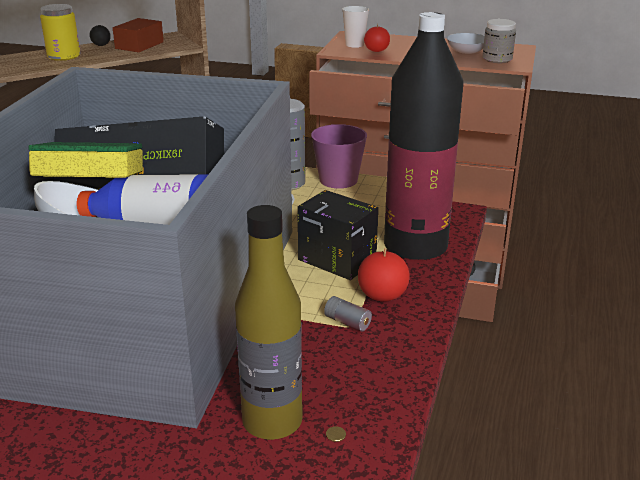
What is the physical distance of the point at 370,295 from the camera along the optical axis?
0.94m

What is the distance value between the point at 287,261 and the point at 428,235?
0.19 metres

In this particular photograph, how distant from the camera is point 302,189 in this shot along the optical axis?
1.22 meters

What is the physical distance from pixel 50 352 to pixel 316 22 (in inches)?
142.76

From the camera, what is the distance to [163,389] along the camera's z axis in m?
0.75

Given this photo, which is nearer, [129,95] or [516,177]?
[129,95]

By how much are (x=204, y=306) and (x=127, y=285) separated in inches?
3.33

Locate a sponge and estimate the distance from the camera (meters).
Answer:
(85, 159), 0.847 meters

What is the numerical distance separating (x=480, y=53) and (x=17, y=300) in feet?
5.74

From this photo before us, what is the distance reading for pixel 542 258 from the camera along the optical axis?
2.55 m

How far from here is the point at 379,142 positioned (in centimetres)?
225.4

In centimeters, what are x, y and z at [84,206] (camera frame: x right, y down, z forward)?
(-26.4, -3.8, 87.4)

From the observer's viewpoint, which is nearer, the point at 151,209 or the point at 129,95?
the point at 151,209

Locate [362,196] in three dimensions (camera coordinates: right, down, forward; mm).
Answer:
(65, -67, 1201)

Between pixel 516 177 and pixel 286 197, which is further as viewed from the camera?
pixel 516 177

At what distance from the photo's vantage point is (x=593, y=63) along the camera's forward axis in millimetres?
3863

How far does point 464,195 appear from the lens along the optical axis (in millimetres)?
2262

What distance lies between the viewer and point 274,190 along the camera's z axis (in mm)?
974
